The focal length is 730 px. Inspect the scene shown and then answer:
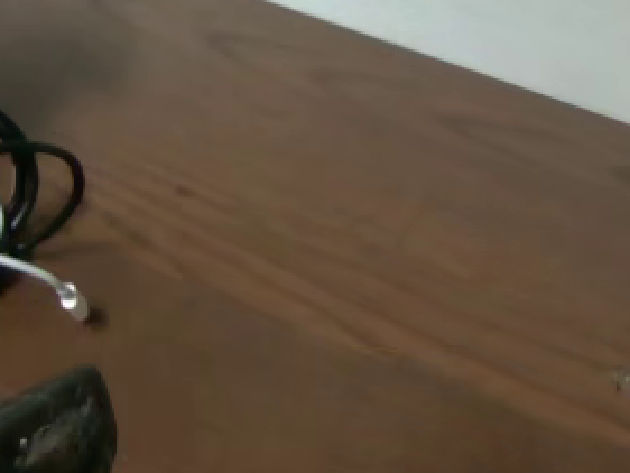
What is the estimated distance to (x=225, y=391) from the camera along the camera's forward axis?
324 mm

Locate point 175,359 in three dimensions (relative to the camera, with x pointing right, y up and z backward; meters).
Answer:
(-0.057, -0.052, -0.335)

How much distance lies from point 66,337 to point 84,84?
0.232 meters

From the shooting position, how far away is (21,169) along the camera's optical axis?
40.5cm

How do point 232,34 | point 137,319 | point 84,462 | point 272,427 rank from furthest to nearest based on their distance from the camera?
point 232,34, point 137,319, point 272,427, point 84,462

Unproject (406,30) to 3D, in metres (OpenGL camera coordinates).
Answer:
(0.084, 0.188, -0.649)

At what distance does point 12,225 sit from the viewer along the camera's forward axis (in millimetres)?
377

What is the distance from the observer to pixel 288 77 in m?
0.570

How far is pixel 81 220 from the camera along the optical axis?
40.1 centimetres

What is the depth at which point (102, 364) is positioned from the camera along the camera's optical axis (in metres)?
0.329

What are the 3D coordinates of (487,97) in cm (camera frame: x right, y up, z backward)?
(14.6, 11.7, -59.6)

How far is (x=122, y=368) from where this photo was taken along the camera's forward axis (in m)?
0.327

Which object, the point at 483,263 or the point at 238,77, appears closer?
the point at 483,263

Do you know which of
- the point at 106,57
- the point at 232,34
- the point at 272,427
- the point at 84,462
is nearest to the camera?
the point at 84,462

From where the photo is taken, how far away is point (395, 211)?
44.4 centimetres

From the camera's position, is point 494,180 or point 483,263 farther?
point 494,180

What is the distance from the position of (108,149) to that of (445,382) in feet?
0.798

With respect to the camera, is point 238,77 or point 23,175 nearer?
point 23,175

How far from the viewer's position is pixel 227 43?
0.601 meters

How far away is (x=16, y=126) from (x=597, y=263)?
0.341 metres

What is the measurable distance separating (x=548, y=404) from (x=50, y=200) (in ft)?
0.888

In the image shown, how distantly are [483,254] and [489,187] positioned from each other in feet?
0.256

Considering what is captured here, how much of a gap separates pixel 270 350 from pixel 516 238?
178mm
